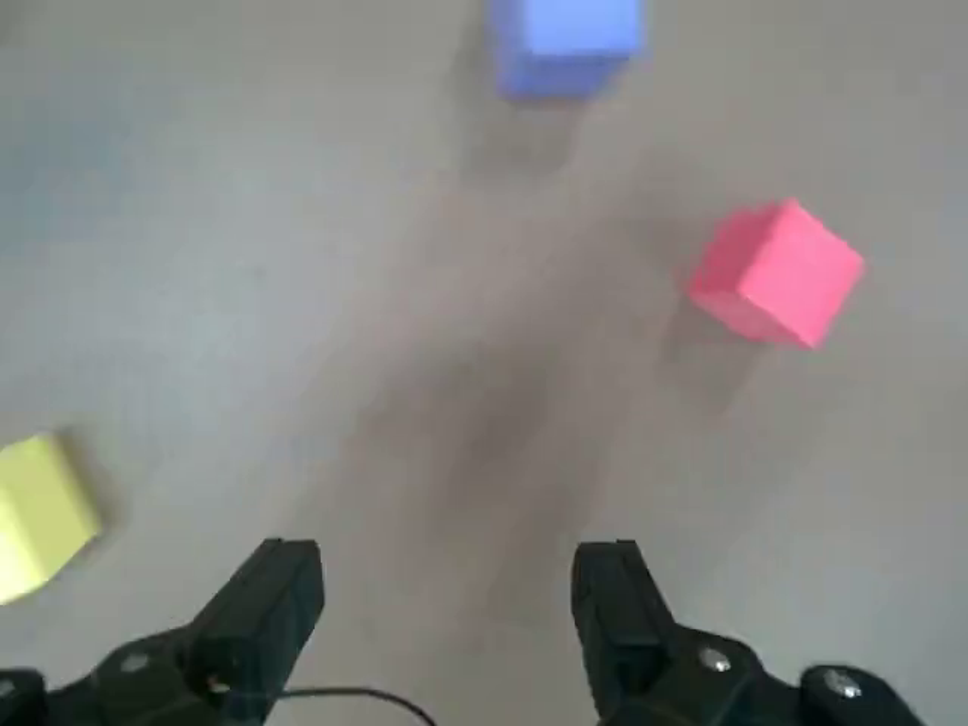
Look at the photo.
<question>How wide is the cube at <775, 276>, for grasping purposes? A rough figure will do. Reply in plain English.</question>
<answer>0.08 metres, roughly.</answer>
